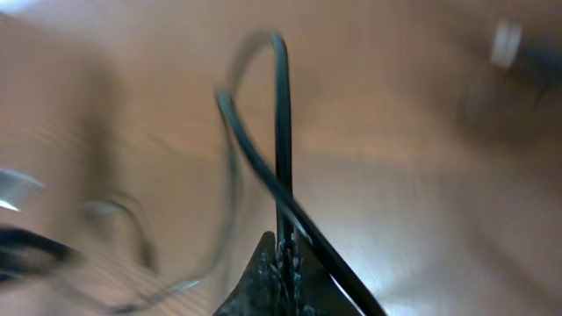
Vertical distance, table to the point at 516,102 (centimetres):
0
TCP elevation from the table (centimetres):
13
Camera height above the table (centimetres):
21
